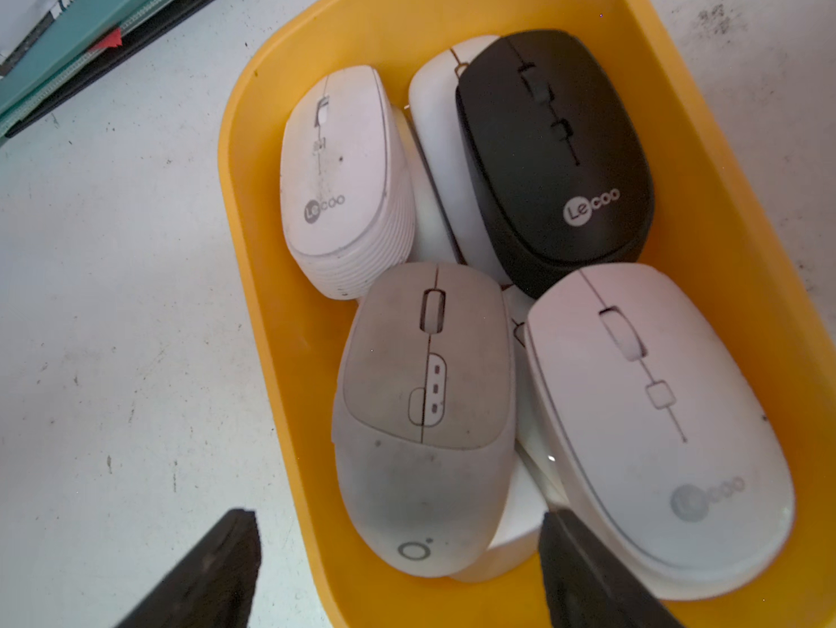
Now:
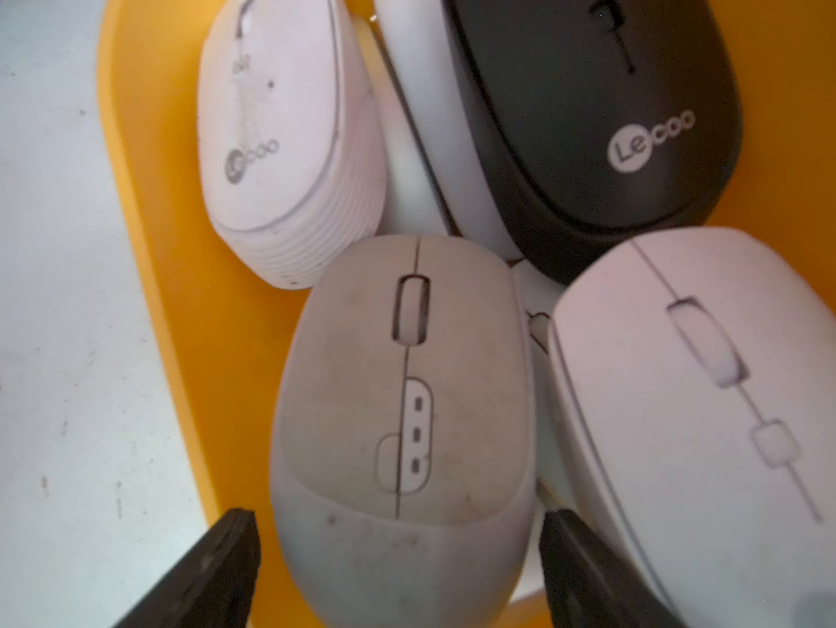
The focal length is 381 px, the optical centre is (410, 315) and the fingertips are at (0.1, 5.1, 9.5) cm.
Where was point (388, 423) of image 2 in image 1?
[417, 381]
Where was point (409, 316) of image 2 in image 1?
[431, 315]
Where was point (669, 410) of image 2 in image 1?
[602, 379]
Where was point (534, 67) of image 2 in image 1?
[517, 157]
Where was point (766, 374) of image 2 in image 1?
[657, 354]
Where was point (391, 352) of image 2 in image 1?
[419, 337]
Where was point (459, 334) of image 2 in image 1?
[464, 327]
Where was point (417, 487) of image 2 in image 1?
[435, 422]
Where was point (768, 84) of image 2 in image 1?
[665, 175]
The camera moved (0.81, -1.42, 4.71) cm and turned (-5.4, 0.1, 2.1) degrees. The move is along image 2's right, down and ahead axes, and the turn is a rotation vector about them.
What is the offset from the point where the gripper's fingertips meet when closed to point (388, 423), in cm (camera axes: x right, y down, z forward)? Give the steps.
Match in image 1: (417, 381)
Lens distortion: small
Corrected for the turn = (417, 381) rotated by (5.4, -0.1, -2.1) degrees = (418, 344)
Shift in y = 344 - 423 = -79 px
Pixels from centre = 344 - 315 = 29 px
Depth = (focal length × move down - pixels from centre × move ahead) / shift = (381 × (-1.42) - 29 × 4.71) / (-79) = (-541.02 - 136.59) / (-79) = -677.61 / (-79) = 8.6 cm
Right of the camera = (x - centre x) × depth / focal length = (388 - 410) × 8.6 / 381 = -0.5 cm
Down from the camera = (y - centre y) × depth / focal length = (423 - 315) × 8.6 / 381 = 2.4 cm
From the fingertips = (right, down, depth) - fingertips = (-0.5, 2.4, 8.6) - (0.1, 5.1, 9.5) = (-0.6, -2.7, -0.9) cm
Between the fingers? no
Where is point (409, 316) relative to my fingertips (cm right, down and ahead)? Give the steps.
Match in image 1: (431, 315)
Lens distortion: small
Corrected for the turn = (431, 315) rotated by (5.4, -0.1, -2.1) degrees = (430, 278)
Shift in y = 278 - 316 = -38 px
Pixels from centre = 278 - 315 = -37 px
Depth = (focal length × move down - pixels from centre × move ahead) / shift = (381 × (-1.42) - (-37) × 4.71) / (-38) = (-541.02 - (-174.27)) / (-38) = -366.75 / (-38) = 9.7 cm
Right of the camera = (x - centre x) × depth / focal length = (409 - 410) × 9.7 / 381 = 0.0 cm
Down from the camera = (y - centre y) × depth / focal length = (316 - 315) × 9.7 / 381 = 0.0 cm
From the fingertips = (right, down, depth) - fingertips = (0.0, 0.0, 9.7) - (0.1, 5.1, 9.5) = (-0.1, -5.1, 0.2) cm
Between the fingers? no
